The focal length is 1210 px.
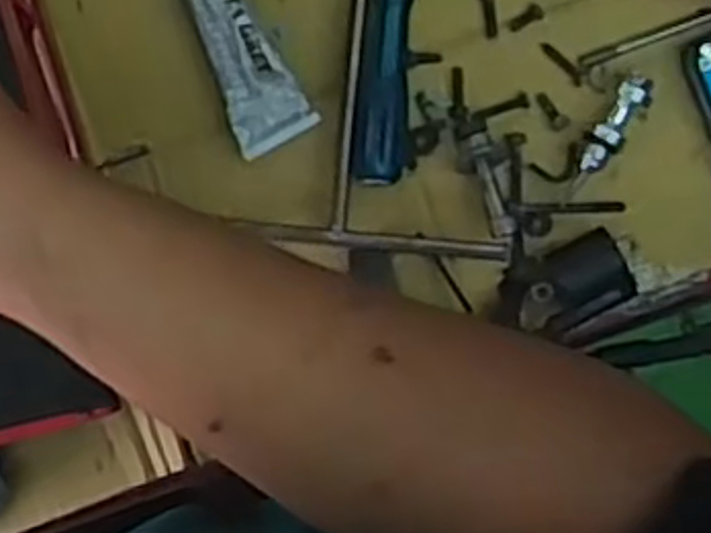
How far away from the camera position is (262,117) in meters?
0.652

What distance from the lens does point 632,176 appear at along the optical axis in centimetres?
69.1

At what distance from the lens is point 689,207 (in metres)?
0.691

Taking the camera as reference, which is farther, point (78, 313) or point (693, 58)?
point (693, 58)

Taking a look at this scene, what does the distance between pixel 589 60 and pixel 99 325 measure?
383 millimetres

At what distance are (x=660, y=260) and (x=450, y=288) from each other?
0.126m

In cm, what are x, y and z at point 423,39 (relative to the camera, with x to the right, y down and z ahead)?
(3.8, -12.6, 66.7)

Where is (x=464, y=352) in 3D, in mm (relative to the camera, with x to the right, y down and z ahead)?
(35, 27, 390)

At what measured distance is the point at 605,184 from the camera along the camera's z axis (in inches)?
27.49

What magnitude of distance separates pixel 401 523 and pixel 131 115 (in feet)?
1.129

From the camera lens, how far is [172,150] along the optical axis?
0.663 metres

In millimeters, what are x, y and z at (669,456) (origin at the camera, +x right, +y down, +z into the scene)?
(100, 60, 387)

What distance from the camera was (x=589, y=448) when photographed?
1.247 ft

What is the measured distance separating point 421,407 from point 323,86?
1.020ft

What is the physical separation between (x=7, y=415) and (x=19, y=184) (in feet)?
0.599

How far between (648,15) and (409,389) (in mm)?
368

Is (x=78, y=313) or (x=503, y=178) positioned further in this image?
(x=503, y=178)

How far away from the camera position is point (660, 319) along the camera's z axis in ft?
2.292

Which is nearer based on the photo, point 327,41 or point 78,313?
point 78,313

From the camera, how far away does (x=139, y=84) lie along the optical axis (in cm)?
66.1

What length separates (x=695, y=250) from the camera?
0.694 metres
